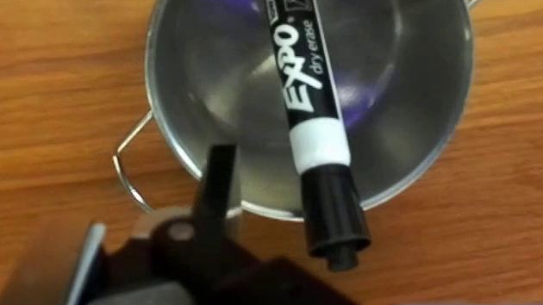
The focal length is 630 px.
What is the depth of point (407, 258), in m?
0.274
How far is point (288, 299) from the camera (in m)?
0.090
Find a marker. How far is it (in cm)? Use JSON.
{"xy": [335, 225], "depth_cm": 16.8}
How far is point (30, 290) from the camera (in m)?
0.098
